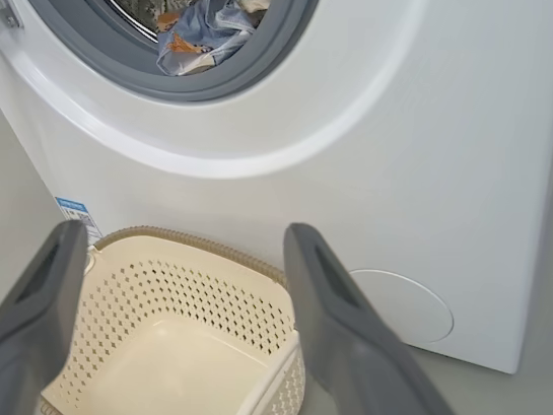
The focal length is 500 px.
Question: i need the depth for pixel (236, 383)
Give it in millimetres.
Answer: ~552 mm

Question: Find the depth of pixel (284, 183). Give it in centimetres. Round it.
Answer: ~42 cm

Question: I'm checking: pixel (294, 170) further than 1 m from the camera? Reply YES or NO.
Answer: NO

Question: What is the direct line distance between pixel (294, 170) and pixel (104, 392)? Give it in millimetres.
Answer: ~354 mm

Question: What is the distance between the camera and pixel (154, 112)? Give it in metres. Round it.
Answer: ~0.46 m

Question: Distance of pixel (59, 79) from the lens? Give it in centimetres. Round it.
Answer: ~49 cm

